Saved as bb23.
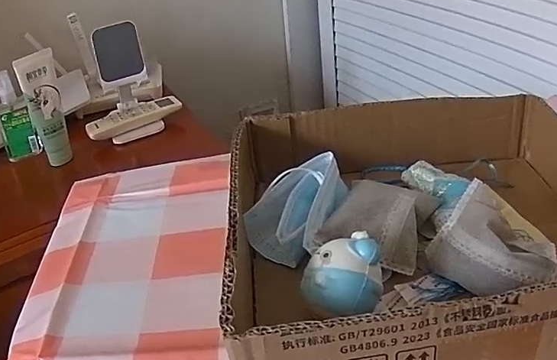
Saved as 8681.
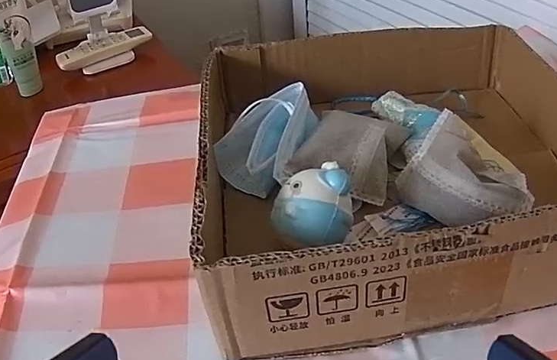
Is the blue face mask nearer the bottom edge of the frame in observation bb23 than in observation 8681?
yes
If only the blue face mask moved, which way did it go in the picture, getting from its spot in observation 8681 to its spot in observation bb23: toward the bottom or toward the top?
toward the bottom
